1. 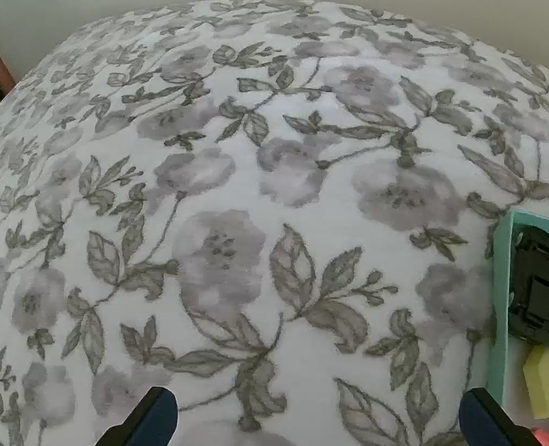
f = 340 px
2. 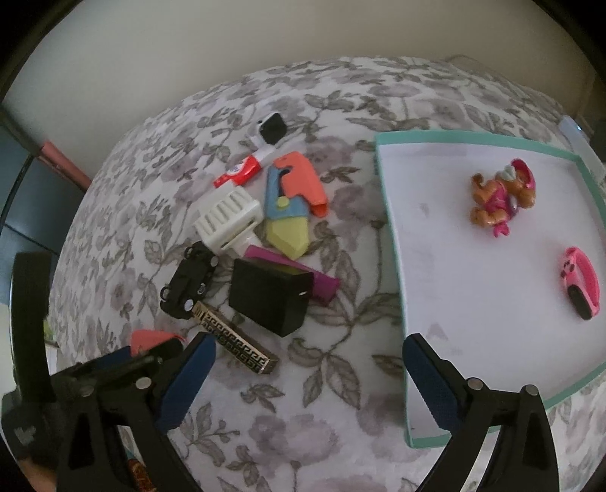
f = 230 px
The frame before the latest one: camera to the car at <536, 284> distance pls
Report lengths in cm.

13.8 centimeters

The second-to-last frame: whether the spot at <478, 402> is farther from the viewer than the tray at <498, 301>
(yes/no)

No

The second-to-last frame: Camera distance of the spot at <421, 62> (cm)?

29.4 centimeters

